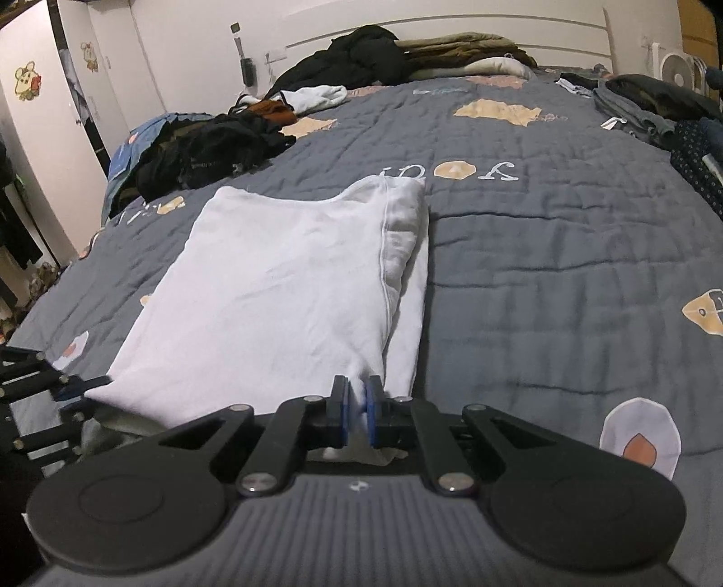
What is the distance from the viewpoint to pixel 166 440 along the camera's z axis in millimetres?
69

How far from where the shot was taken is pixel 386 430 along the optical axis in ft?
0.304

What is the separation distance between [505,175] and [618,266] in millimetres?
210

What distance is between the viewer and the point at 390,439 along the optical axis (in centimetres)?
9.3

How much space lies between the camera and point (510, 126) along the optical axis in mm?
548

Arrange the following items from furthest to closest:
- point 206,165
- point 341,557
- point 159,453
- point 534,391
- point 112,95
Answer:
1. point 112,95
2. point 206,165
3. point 534,391
4. point 159,453
5. point 341,557

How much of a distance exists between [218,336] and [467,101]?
2.898 ft

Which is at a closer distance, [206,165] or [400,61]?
[206,165]

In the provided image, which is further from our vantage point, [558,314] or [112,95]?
[112,95]

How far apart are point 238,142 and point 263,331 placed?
0.516m

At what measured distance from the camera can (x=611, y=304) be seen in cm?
20.7

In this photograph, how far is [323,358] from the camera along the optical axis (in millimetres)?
177

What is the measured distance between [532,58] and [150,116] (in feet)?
8.103

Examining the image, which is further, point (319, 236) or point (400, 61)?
point (400, 61)

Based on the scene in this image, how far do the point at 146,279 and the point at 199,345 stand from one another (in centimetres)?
26.8

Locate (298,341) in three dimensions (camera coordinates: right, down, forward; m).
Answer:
(-0.034, 0.021, 0.190)

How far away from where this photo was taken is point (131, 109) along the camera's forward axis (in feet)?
5.446

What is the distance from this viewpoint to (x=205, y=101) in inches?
72.68

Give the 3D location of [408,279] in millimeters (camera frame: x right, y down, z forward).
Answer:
(37, -19, 245)

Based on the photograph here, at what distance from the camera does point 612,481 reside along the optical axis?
0.045 meters

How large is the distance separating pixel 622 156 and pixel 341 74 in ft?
3.919

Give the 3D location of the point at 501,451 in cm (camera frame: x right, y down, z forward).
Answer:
(3.2, 3.2, 6.4)

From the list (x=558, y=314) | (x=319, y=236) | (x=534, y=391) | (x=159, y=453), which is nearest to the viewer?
(x=159, y=453)
